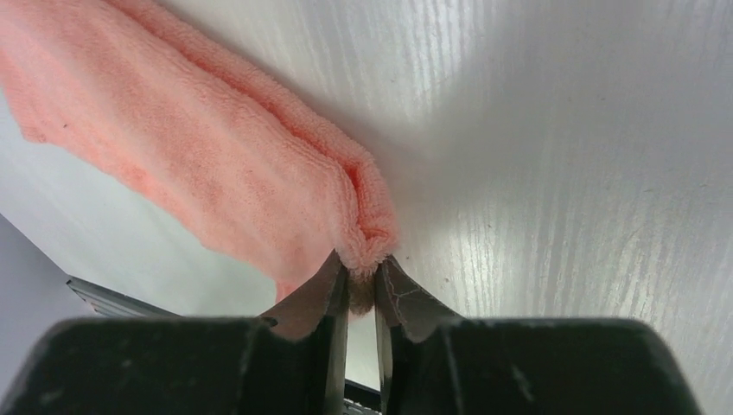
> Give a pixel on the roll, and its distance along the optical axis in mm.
I can't find the roll in this picture.
